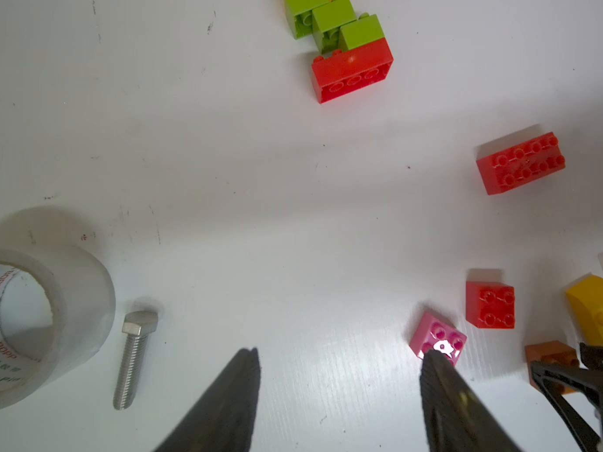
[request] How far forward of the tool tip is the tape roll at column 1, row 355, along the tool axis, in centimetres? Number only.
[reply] 8.3
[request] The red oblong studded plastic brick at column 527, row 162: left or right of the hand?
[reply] right
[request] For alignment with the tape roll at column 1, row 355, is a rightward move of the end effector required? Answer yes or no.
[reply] no
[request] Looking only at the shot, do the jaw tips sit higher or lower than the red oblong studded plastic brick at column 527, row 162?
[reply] lower
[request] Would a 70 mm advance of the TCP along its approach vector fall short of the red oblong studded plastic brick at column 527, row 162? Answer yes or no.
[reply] yes
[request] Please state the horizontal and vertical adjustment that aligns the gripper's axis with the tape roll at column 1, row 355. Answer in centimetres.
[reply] left: 25.3; down: 10.8
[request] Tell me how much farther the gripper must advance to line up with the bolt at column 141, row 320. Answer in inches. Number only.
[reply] 3.8
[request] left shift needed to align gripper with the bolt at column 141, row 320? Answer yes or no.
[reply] yes
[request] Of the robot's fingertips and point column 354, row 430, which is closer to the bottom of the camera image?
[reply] point column 354, row 430
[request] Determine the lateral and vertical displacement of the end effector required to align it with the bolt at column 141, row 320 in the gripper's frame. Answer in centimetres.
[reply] left: 15.0; down: 8.8
